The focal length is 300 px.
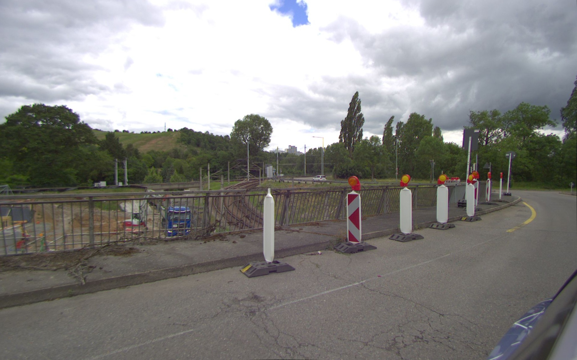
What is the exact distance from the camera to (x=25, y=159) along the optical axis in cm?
6663

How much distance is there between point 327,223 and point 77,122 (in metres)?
81.3

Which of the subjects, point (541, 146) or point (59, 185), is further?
point (59, 185)

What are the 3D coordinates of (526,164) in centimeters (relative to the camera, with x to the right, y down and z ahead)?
(4427, -205, 5465)

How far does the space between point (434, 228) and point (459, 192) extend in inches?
292

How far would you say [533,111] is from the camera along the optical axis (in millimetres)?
58603

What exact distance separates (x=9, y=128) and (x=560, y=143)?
111m

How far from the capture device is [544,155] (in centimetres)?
5497

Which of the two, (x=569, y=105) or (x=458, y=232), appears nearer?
(x=458, y=232)

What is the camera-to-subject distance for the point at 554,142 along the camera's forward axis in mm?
54475

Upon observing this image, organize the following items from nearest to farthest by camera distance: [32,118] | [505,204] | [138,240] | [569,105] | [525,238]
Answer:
[525,238] → [505,204] → [138,240] → [569,105] → [32,118]

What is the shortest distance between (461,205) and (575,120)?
234 feet

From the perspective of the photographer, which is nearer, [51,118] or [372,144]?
[372,144]

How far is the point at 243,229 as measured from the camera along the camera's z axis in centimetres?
3416

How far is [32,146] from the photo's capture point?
64107 mm

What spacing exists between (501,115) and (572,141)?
1706 cm

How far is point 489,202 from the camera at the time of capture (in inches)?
568

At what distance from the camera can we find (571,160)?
55064mm

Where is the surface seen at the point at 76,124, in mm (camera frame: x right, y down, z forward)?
(-48893, -11785, 70164)

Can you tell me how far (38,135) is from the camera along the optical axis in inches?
2592

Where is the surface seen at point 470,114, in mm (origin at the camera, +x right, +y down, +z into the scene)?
(43118, -13943, 69347)

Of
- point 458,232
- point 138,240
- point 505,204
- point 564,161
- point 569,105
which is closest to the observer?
point 458,232

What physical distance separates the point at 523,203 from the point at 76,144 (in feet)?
293
